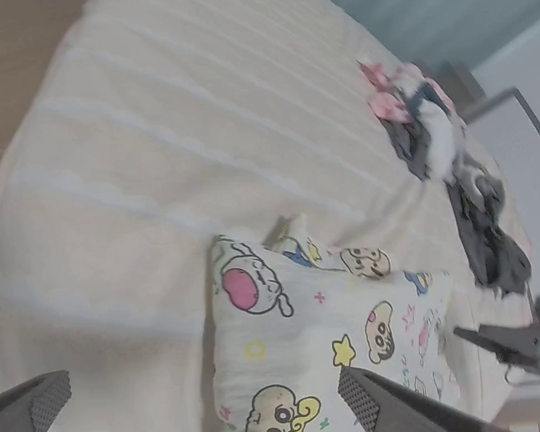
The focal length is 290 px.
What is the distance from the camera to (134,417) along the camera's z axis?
0.127 m

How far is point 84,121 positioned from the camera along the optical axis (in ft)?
0.634

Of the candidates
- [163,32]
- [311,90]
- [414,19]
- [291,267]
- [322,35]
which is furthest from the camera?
[414,19]

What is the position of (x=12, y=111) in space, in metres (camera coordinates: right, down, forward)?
(-0.620, -0.277, 0.510)

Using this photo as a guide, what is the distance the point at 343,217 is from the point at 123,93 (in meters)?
0.273

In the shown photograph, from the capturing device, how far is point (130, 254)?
0.172 meters

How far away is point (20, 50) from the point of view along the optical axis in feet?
1.897

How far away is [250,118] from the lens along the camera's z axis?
319 mm

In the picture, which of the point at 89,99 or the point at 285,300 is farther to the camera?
the point at 89,99

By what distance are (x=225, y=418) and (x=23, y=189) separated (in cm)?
19.9

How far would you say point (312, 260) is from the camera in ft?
0.832

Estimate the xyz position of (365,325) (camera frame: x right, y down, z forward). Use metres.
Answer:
(0.070, 0.076, 0.197)

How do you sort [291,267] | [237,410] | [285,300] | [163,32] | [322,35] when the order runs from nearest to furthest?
[237,410] → [285,300] → [291,267] → [163,32] → [322,35]

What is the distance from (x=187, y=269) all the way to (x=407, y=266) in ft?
1.100

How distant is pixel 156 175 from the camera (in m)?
0.212

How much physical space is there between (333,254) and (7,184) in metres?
0.288

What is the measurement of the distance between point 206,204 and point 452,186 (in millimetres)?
764

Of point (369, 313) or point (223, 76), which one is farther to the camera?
point (223, 76)

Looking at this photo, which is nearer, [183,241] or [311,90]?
[183,241]

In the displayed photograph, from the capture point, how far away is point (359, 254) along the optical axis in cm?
28.6

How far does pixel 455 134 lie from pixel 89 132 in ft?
2.453

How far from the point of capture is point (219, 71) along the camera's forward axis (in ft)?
1.072

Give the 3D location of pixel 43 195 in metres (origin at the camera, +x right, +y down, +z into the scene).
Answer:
(-0.149, -0.016, 0.153)
